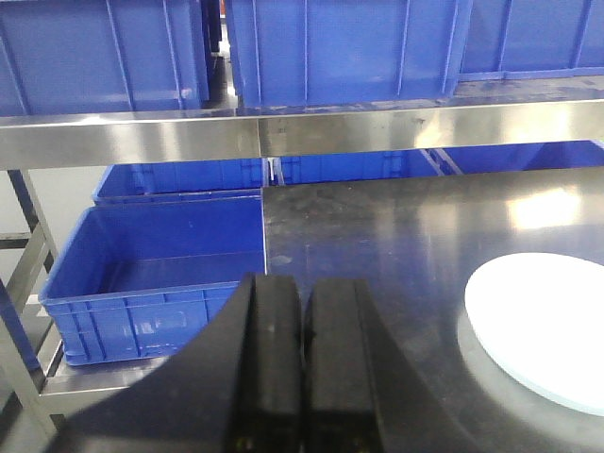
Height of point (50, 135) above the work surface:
4 in
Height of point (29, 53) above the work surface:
7 in
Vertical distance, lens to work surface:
12 in
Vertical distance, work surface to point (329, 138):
3 in
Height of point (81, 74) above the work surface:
6 in
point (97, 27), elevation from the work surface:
8 in
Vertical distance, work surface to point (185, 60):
7 in
